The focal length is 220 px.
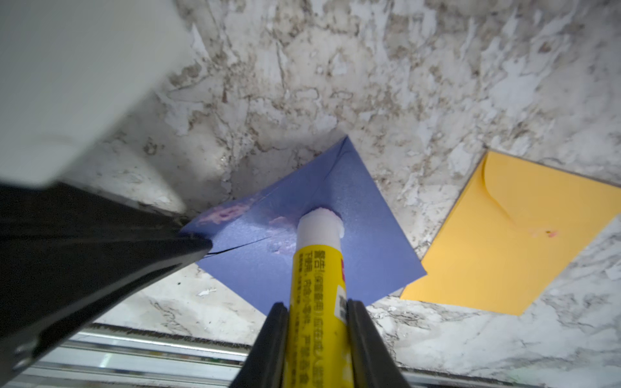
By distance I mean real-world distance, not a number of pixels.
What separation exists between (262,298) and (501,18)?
0.608 ft

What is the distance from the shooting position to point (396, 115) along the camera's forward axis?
0.10 metres

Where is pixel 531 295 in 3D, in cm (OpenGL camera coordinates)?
(17.1, -7.5, -16.9)

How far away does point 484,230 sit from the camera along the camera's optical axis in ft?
0.45

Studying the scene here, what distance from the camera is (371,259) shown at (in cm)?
13.8

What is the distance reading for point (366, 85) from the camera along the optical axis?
0.10 metres

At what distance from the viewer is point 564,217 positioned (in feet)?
0.45

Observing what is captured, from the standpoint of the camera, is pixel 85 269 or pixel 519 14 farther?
pixel 519 14

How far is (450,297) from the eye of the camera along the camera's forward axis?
165 millimetres

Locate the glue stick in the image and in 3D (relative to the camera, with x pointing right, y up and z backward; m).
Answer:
[316, 269], at (0.002, -0.026, -0.079)

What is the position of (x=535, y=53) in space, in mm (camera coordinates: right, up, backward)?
(99, 57, -96)

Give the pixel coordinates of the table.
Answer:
[370,84]

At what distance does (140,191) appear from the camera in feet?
0.36

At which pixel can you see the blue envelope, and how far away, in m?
(370, 242), 0.132 m

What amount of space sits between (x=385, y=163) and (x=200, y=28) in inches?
3.84

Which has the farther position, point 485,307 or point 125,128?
point 485,307

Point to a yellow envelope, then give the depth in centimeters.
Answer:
[504,234], 14.1 centimeters

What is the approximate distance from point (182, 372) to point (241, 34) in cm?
22.9

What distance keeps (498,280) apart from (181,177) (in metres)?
0.22

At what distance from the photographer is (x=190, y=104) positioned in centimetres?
9.5

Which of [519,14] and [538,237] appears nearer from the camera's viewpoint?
[519,14]
